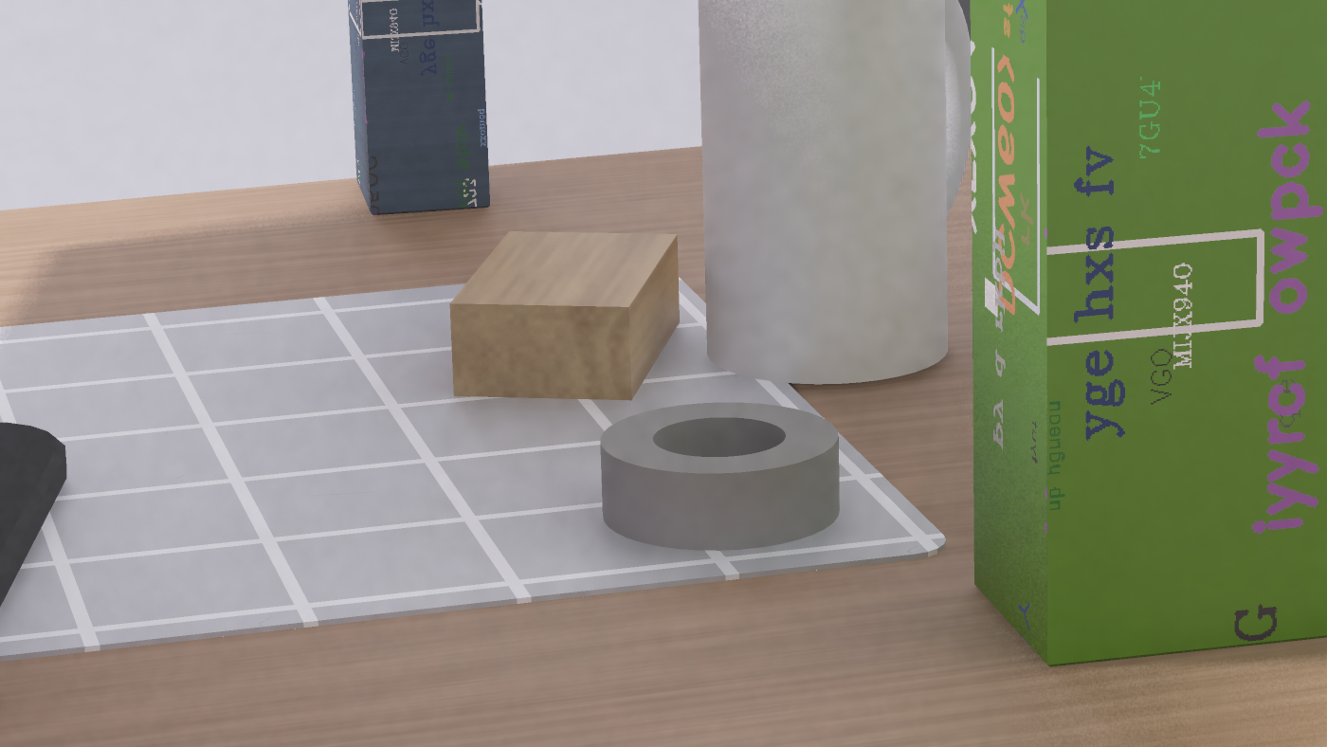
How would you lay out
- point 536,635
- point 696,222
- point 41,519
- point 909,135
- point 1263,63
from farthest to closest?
point 696,222 > point 909,135 > point 41,519 > point 536,635 > point 1263,63

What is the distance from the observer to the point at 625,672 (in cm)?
90.5

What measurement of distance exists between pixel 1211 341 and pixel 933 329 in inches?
9.23

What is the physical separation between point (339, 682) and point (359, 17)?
1.386ft

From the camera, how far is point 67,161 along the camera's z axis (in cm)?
465.7

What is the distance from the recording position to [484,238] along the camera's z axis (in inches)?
49.95

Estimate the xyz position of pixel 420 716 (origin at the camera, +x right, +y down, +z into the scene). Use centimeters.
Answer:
(-5.2, 7.3, 88.3)

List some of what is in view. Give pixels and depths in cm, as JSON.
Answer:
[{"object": "mug", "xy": [830, 183], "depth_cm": 109.0}]

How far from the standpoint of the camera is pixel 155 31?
5336 millimetres

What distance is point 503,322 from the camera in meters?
1.10

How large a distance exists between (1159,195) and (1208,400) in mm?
47

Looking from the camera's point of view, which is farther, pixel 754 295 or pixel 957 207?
pixel 957 207

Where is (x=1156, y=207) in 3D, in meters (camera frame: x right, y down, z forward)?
(0.104, -0.035, 0.876)

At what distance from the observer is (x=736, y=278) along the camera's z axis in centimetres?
110.9

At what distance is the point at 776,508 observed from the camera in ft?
3.21

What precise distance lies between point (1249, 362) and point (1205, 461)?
0.02 metres

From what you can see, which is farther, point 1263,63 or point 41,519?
point 41,519

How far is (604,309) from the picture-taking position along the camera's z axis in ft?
3.58
